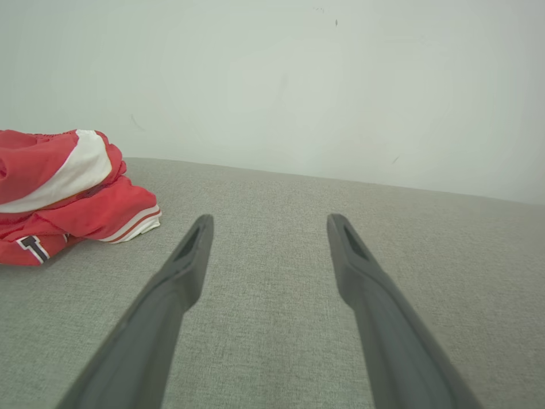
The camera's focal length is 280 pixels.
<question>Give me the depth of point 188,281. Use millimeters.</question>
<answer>about 79 millimeters</answer>
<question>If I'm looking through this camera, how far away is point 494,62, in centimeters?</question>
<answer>about 54.4 centimeters</answer>
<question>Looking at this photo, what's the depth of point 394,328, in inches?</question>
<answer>about 2.5 inches</answer>
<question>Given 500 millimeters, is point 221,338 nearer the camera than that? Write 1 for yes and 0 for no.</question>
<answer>1</answer>
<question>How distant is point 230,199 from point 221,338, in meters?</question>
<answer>about 0.201 meters</answer>
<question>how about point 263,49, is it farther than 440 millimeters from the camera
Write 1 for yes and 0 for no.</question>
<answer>1</answer>
